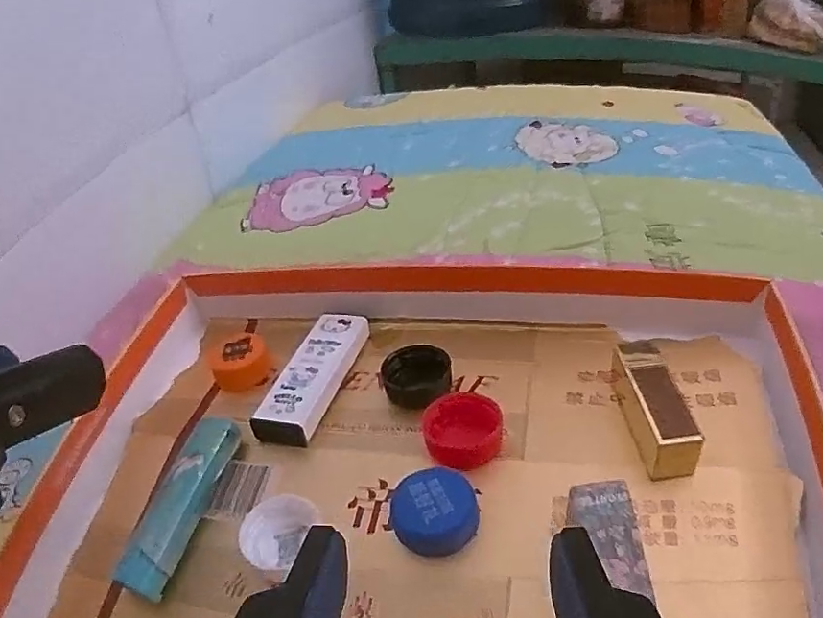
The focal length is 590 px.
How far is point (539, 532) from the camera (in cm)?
19.8
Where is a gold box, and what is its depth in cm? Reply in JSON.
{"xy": [663, 426], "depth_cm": 20.1}
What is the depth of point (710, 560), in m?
0.181
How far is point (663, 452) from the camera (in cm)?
19.7
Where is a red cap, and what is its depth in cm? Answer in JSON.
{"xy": [460, 426], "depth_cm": 23.1}
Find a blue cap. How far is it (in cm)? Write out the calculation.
Location: (434, 509)
Edges: (435, 467), (435, 557)
Apparent size = 557 - 467 = 90 px
True size ≈ 3.1 cm
Depth = focal length × true size / apparent size = 590 × 3.1 / 90 = 20.3 cm
